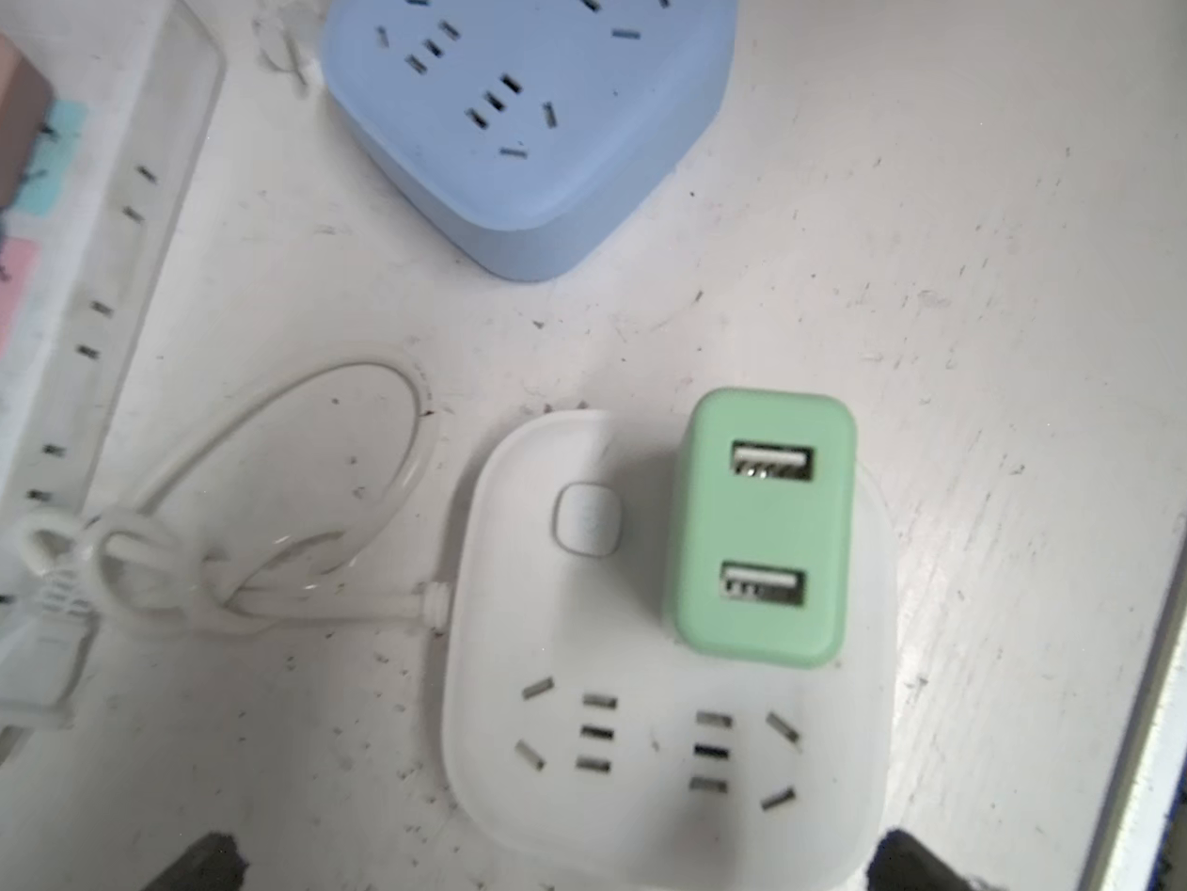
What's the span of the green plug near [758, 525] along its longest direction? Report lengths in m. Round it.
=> 0.04
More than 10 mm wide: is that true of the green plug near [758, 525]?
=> Yes.
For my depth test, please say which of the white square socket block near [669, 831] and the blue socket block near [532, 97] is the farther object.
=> blue socket block
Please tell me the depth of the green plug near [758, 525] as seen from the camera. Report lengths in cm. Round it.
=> 10
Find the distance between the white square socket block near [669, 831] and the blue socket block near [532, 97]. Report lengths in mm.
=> 170
